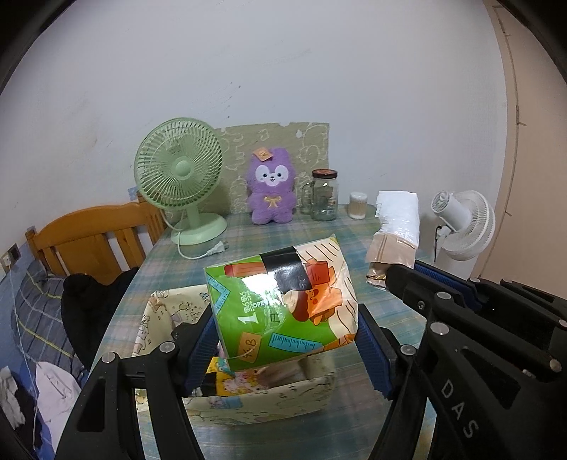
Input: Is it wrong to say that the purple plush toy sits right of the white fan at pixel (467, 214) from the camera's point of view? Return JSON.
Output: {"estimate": "yes"}
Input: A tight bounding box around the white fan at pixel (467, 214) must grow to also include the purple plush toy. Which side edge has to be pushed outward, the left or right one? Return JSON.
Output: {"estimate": "left"}
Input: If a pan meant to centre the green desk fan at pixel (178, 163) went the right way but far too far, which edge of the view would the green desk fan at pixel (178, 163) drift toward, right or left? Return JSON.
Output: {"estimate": "right"}
